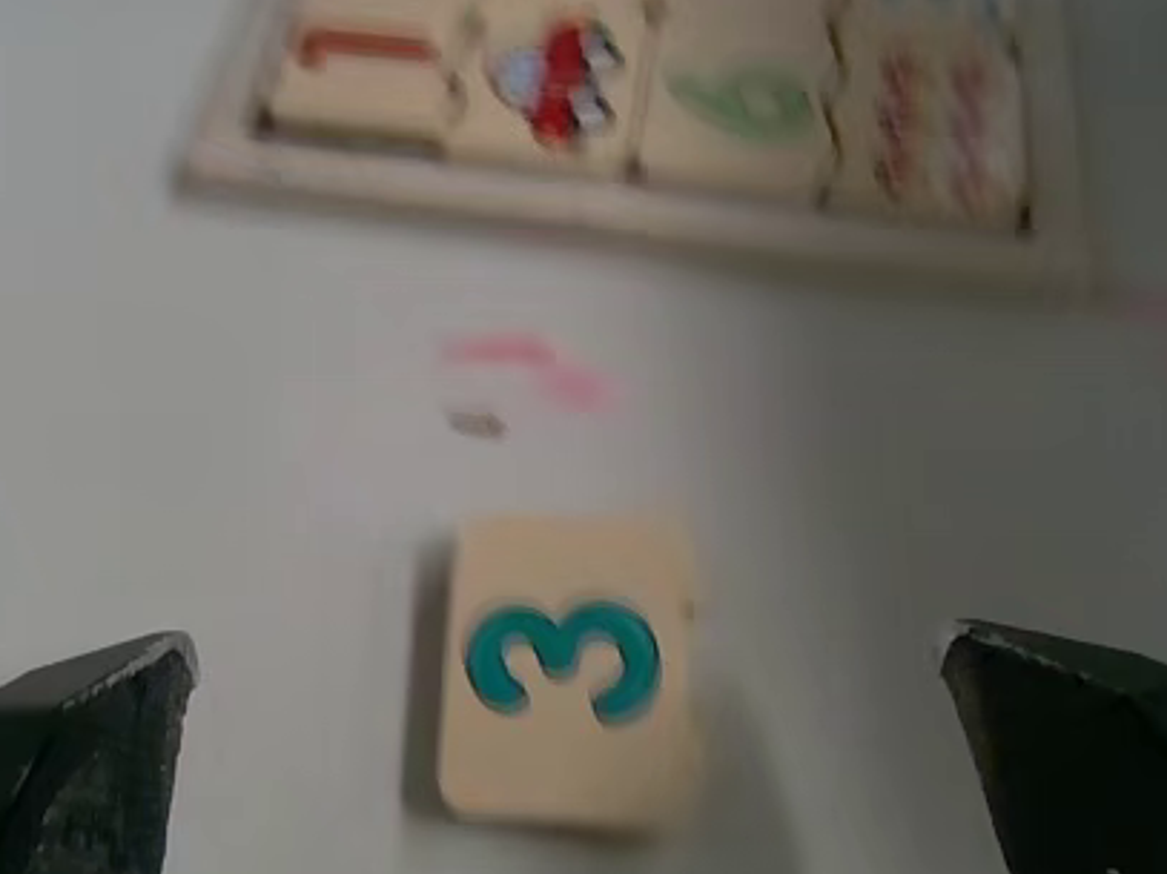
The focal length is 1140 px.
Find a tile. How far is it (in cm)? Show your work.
Pixel: (569, 623)
Edges: (443, 676), (689, 676)
Apparent size = 689 - 443 = 246 px
True size: about 2.7 cm
Distance from the camera = focal length * true size / apparent size = 1140 * 2.7 / 246 = 12.5 cm
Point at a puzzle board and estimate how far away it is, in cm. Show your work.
Pixel: (772, 61)
Edges: (227, 75), (1065, 75)
Apparent size = 1065 - 227 = 838 px
True size: about 13.1 cm
Distance from the camera = focal length * true size / apparent size = 1140 * 13.1 / 838 = 17.8 cm
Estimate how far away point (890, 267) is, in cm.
15.7
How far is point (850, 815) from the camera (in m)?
0.120
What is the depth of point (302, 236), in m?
0.161
